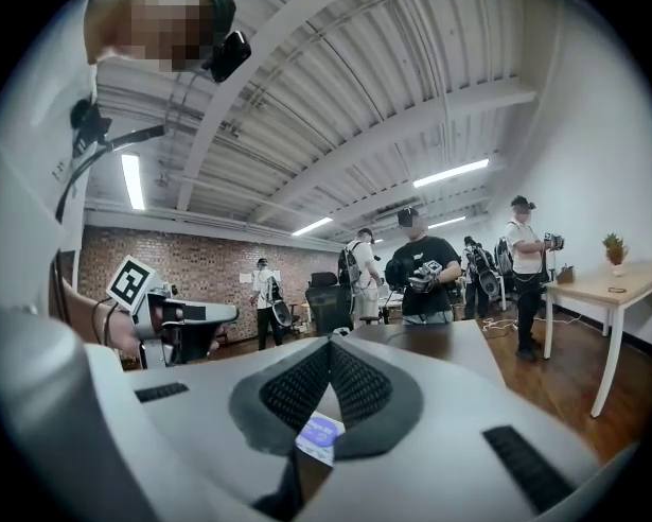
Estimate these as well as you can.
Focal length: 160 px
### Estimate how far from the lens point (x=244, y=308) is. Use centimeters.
336.7cm

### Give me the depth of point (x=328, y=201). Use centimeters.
346.1cm

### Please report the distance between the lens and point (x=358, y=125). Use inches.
63.8in

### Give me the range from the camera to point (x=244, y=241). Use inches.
143.7in

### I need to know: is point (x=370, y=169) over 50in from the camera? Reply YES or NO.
YES

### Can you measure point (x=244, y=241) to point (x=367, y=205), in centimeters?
302.7cm

